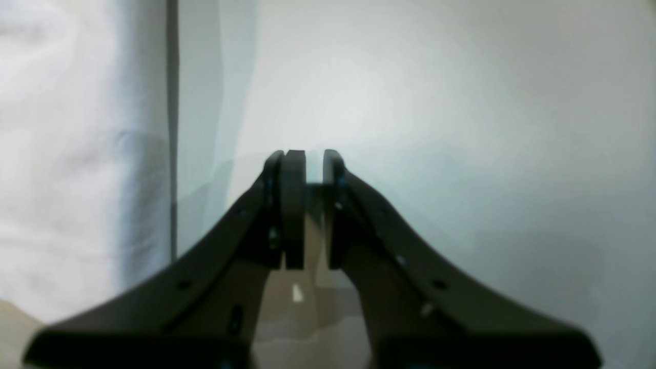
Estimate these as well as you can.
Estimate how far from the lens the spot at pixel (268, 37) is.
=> 0.108 metres.
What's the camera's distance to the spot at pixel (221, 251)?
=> 0.065 metres.
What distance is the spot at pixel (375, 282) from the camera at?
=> 0.073 metres.
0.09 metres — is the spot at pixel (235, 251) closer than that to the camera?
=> Yep.
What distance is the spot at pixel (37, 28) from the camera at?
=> 0.103 metres.
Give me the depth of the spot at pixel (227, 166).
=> 0.114 metres.
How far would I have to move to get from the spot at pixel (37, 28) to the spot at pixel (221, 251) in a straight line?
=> 0.119 metres.
